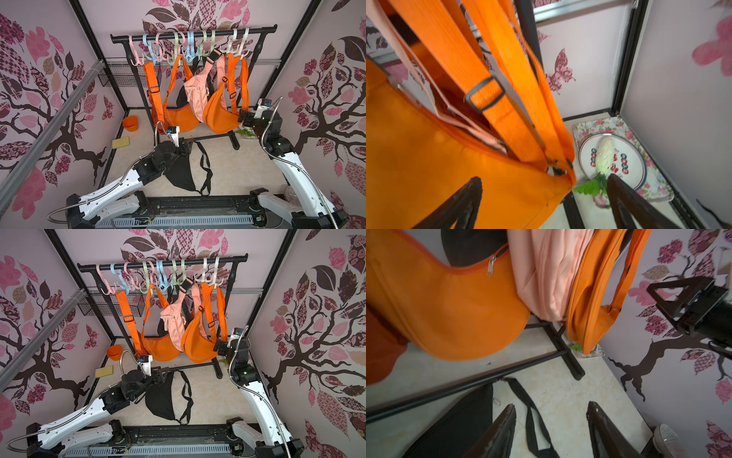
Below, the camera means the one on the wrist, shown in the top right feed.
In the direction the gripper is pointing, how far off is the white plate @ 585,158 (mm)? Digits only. 288
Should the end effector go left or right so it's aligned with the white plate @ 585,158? right
